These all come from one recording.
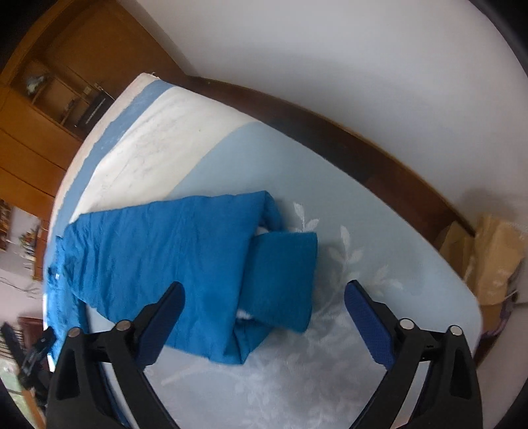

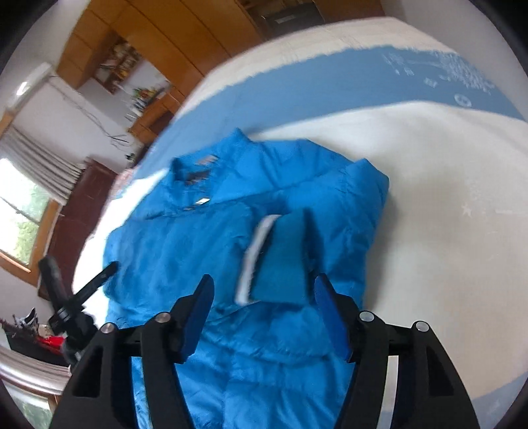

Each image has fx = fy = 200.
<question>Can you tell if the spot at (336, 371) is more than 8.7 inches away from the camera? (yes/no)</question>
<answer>no</answer>
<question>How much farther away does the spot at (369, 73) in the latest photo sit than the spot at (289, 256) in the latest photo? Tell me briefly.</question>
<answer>Estimated 3.8 inches.</answer>
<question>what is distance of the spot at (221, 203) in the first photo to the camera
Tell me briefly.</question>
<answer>It's about 5.4 inches away.</answer>
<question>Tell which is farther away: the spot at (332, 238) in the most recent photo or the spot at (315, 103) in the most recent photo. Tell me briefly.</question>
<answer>The farther one is the spot at (315, 103) in the most recent photo.</answer>
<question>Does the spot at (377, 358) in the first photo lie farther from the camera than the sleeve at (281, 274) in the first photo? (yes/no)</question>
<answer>no</answer>
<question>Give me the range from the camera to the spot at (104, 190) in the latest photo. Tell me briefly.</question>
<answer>About 72.1 inches from the camera.</answer>
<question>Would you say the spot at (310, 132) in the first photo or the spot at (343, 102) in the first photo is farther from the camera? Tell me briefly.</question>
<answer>Farther: the spot at (310, 132) in the first photo</answer>
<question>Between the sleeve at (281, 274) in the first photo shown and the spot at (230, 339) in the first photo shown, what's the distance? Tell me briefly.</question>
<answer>Best guess: 2.0 inches.</answer>
